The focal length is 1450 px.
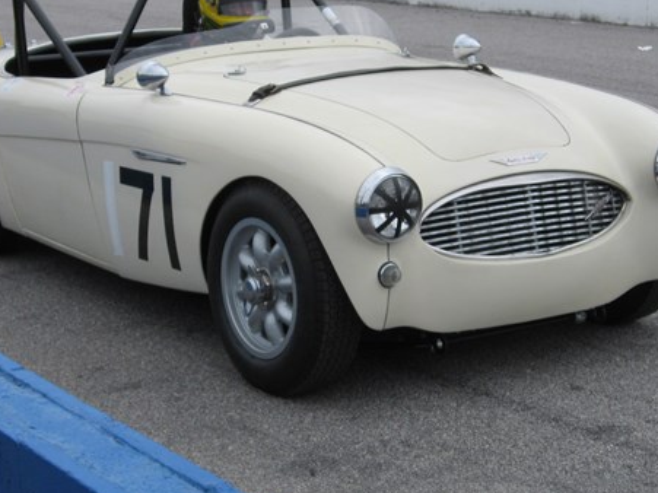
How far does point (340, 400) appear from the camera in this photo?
4.56 m

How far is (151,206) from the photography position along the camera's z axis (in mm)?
5022

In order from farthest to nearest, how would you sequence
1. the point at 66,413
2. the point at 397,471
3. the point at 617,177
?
the point at 617,177, the point at 397,471, the point at 66,413

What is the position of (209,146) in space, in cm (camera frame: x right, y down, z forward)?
(-39, -33, 473)

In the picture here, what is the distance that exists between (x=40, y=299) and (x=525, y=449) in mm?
2403

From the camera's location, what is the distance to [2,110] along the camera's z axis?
597 centimetres

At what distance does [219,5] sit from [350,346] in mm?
2242

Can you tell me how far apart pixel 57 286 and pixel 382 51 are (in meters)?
1.68

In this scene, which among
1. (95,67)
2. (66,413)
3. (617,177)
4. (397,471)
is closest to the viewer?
(66,413)

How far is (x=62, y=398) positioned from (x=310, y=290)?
1226 millimetres

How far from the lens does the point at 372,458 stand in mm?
4133

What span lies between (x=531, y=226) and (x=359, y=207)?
0.65 m

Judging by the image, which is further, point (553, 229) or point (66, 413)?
point (553, 229)

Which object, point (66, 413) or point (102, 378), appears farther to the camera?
point (102, 378)

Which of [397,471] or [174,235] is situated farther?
[174,235]

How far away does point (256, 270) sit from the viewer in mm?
4576

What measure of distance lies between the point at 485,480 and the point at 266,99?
5.22ft

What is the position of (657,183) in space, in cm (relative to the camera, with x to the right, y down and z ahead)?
(109, -21, 484)

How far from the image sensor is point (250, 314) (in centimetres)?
464

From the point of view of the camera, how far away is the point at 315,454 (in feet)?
13.7

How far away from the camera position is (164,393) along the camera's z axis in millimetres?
4705

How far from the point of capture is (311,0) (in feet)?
20.8

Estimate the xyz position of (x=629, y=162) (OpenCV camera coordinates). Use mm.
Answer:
(997, -279, 4849)
